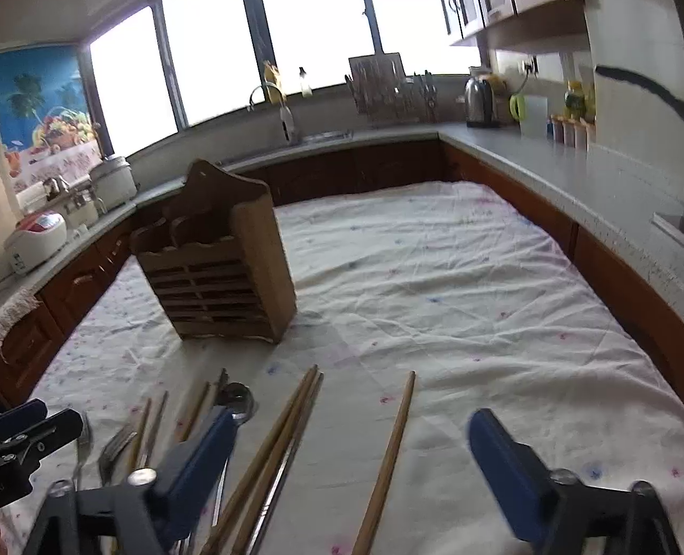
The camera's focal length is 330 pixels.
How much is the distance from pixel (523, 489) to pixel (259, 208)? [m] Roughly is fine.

0.28 meters

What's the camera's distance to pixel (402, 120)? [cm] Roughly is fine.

It's about 149 centimeters away.

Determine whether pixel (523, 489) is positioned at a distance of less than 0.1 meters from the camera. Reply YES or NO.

YES

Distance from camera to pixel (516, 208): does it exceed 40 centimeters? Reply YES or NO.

YES

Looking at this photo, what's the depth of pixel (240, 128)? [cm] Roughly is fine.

Depth: 171 centimeters.

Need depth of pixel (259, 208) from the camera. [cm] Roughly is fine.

Estimated at 28 centimeters.

